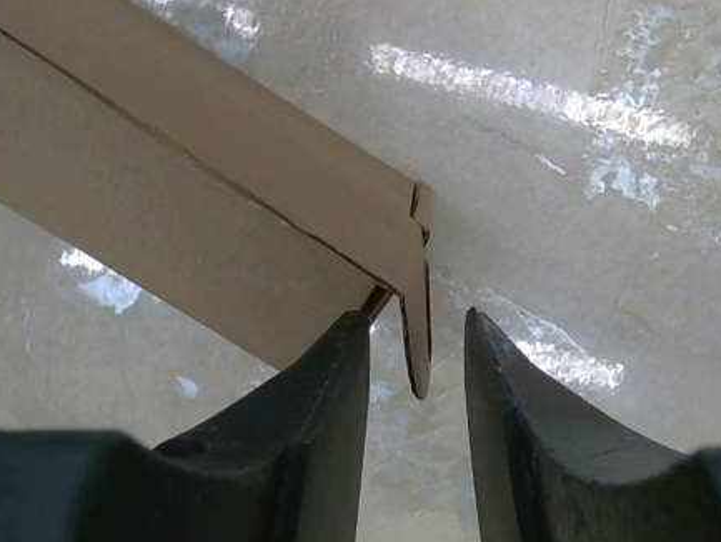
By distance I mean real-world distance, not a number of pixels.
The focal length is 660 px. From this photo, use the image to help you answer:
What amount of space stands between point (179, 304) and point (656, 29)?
194 mm

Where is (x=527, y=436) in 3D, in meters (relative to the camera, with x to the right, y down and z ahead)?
(0.020, 0.020, 0.078)

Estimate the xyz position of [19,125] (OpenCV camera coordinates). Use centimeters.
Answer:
(-8.0, -3.4, 16.0)

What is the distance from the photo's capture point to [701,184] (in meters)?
0.24

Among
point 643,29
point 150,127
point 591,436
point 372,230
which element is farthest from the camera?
point 643,29

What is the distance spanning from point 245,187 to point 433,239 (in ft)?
0.36

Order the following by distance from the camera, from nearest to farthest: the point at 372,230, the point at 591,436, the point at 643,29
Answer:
1. the point at 591,436
2. the point at 372,230
3. the point at 643,29

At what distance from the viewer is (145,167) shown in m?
0.16

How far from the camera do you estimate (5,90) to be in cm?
15.8

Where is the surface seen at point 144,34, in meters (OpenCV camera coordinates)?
(-0.074, -0.081, 0.228)

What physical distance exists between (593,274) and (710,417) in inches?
3.10

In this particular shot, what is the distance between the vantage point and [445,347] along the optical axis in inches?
10.23

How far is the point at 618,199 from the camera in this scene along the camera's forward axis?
0.24m

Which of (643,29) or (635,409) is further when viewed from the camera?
(635,409)

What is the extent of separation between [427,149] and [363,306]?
103mm

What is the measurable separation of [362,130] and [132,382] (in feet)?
0.45

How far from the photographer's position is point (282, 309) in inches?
6.49

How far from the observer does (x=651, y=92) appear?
235 mm

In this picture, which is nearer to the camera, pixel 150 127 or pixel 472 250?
pixel 150 127

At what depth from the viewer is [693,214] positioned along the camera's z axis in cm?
24.2

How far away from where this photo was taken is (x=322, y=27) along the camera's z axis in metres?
0.24

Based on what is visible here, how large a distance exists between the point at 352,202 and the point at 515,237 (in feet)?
0.29
